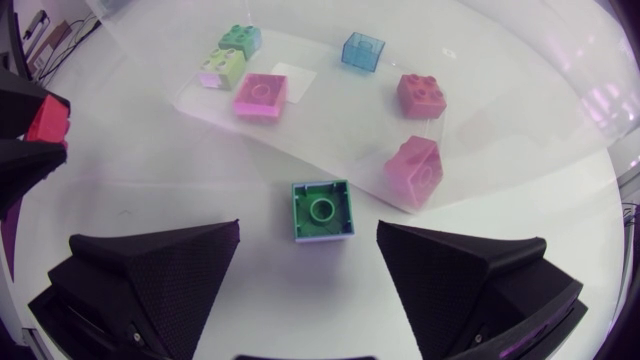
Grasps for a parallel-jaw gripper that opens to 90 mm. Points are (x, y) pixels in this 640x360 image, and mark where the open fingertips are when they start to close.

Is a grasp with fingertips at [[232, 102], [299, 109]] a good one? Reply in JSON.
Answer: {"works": true}

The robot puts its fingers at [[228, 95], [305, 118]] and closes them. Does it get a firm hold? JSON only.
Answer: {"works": true}

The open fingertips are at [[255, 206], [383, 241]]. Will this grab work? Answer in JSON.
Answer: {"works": true}

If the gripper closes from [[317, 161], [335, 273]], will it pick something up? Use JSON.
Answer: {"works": true}

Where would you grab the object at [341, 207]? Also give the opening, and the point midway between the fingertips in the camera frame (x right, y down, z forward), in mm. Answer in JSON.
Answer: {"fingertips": [[275, 218], [364, 212]], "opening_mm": 54, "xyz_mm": [6, 28, 134]}

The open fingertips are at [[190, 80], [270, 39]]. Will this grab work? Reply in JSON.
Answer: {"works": true}

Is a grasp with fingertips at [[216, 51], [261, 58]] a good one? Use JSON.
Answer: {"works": true}

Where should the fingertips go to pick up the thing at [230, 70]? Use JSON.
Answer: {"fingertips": [[209, 90], [262, 35]]}

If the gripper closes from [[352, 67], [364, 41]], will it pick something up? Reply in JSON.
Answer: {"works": true}

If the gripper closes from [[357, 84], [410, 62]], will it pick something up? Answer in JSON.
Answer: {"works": false, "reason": "slips"}

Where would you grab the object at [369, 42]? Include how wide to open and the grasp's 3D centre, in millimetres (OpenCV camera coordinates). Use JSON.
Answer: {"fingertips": [[335, 46], [389, 63]], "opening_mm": 55, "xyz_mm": [50, -110, 195]}

